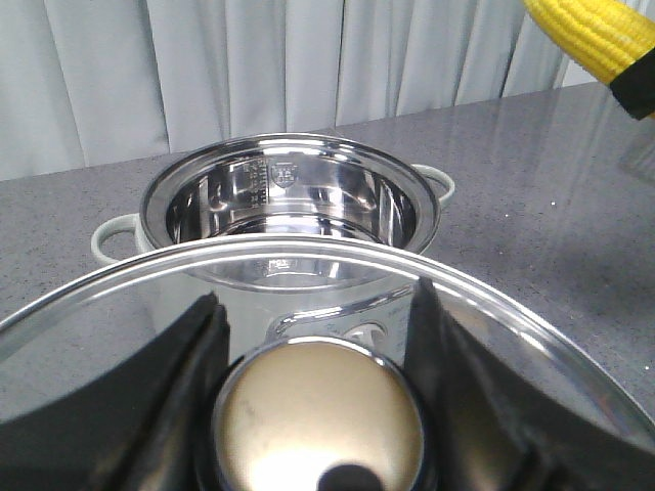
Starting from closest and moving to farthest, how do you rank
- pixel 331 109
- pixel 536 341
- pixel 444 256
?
1. pixel 536 341
2. pixel 444 256
3. pixel 331 109

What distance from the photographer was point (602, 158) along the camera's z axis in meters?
0.803

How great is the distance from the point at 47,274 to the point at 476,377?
0.535m

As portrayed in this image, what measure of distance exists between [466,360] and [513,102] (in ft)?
3.310

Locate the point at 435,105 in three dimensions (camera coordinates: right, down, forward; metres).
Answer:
(0.204, -0.223, 0.958)

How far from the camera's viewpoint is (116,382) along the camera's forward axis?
80 mm

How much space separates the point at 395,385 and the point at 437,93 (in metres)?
0.906

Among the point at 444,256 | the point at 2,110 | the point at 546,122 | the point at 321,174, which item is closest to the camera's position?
the point at 321,174

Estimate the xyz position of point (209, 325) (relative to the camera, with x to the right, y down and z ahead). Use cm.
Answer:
(-2.5, 2.1, 10.4)

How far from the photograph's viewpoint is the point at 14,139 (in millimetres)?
653

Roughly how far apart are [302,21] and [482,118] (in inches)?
15.19

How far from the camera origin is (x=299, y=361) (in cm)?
10.2

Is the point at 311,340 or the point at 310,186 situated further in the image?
the point at 310,186

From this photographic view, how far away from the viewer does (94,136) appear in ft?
2.272

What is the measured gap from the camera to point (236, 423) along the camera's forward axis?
3.59 inches

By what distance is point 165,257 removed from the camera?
198 mm

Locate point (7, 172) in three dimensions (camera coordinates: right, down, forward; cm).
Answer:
(-42.6, -6.7, 67.2)

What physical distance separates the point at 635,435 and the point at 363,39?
0.759 metres

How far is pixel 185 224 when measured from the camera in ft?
1.420

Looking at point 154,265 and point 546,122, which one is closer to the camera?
point 154,265

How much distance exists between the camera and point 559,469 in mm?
62

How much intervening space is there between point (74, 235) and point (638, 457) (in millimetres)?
607

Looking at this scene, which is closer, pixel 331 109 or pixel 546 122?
pixel 331 109
